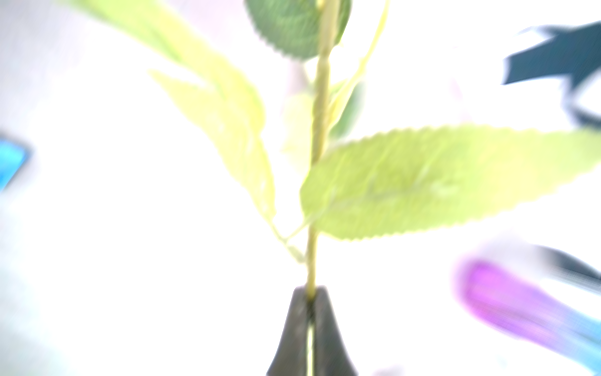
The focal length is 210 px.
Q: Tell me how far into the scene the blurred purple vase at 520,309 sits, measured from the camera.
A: 337mm
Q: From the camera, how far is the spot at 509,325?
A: 353mm
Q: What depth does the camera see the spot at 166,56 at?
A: 199mm
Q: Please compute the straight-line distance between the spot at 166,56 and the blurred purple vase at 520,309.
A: 591mm
